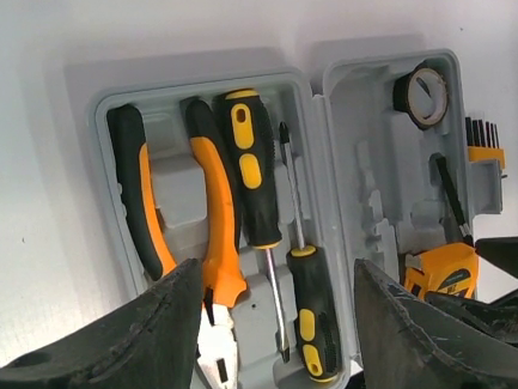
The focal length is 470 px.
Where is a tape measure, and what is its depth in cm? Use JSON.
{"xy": [419, 93], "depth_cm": 31.4}
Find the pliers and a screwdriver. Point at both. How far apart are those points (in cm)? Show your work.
Pliers: pixel (225, 284), depth ≈ 24.0 cm
Screwdriver: pixel (318, 338), depth ≈ 27.3 cm
Gap across the image ≈ 6.2 cm
Depth gap = 27.3 − 24.0 = 3.3 cm
Total distance = √(gap across the image² + depth gap²) = √(6.2² + 3.3²) = 7.0 cm
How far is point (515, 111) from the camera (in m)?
0.398
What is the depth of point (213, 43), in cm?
24.7
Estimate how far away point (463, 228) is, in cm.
34.5
